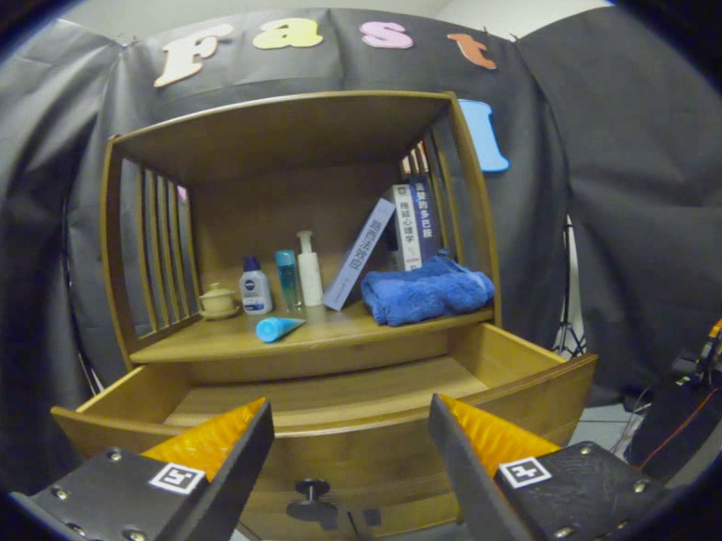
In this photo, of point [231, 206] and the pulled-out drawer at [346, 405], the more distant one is point [231, 206].
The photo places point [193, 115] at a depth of 34.0 cm.
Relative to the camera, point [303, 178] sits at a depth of 70.0 cm.
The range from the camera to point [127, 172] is 61.8 cm.
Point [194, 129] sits 37.7 cm from the camera.
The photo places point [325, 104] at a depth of 39.4 cm.
